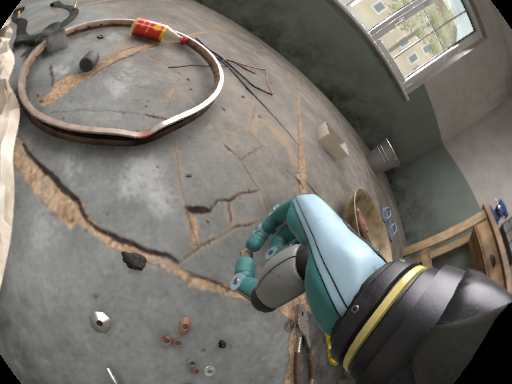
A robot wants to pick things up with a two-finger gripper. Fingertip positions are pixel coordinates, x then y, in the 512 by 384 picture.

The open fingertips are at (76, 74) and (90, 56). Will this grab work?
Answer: Yes

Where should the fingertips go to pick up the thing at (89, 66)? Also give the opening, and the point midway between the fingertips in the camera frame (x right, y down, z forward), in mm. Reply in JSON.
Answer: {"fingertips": [[75, 66], [103, 63]], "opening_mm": 67, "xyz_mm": [-350, -266, 198]}

